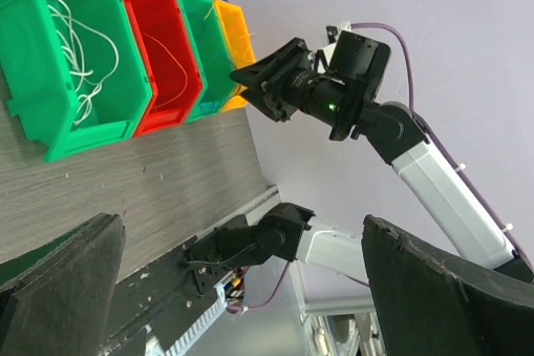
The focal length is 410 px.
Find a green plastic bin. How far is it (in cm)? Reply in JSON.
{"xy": [11, 3], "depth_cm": 34.5}
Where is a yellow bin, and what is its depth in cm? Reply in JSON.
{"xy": [234, 27], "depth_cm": 75.0}
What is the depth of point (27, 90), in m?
0.363
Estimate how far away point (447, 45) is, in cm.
76.9
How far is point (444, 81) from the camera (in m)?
0.781
